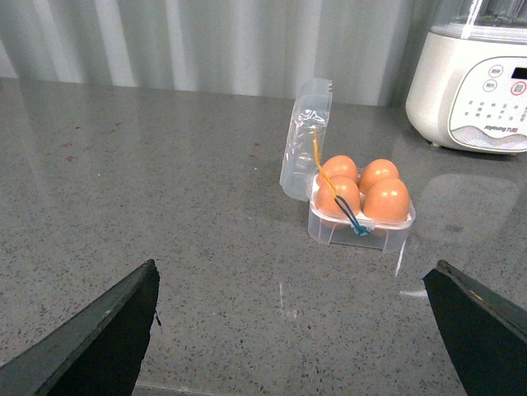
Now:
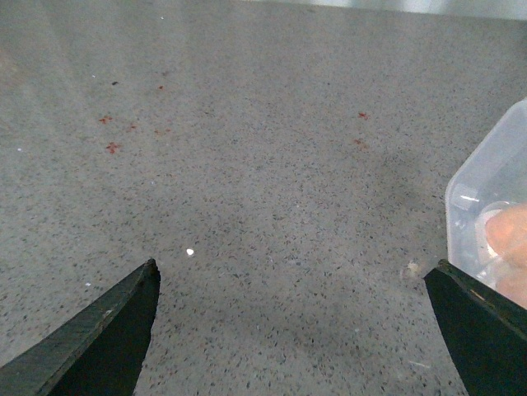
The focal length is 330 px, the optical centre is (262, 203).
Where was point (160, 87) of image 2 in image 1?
[113, 130]
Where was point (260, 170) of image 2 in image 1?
[180, 168]
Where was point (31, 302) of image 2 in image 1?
out of view
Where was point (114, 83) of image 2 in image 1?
[76, 128]
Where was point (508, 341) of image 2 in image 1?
on the gripper
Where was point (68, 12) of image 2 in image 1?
[44, 92]
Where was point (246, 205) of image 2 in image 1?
[167, 184]
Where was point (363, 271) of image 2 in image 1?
[243, 212]
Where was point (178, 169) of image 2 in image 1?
[119, 168]
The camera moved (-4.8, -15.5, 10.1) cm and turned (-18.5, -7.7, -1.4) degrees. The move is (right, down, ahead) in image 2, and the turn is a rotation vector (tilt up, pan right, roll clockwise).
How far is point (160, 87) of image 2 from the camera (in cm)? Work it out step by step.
Same point in image 1: (113, 130)
Lens distortion: small
With the camera's turn undone = (113, 130) rotated by (18.5, 7.7, 1.4) degrees = (151, 9)
Shift in y = 9 - 87 = -78 px
Pixels from centre = 9 - 203 = -194 px
Depth = (focal length × move down - pixels from centre × move ahead) / shift = (330 × (-15.5) - (-194) × 10.1) / (-78) = (-5115 - (-1959.4)) / (-78) = -3155.6 / (-78) = 40.5 cm
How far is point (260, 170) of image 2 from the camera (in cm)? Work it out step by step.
Same point in image 1: (180, 168)
Lens distortion: small
With the camera's turn undone = (180, 168) rotated by (18.5, 7.7, 1.4) degrees = (223, 53)
Shift in y = 53 - 170 = -117 px
Pixels from centre = 53 - 203 = -150 px
Depth = (focal length × move down - pixels from centre × move ahead) / shift = (330 × (-15.5) - (-150) × 10.1) / (-117) = (-5115 - (-1515)) / (-117) = -3600 / (-117) = 30.8 cm
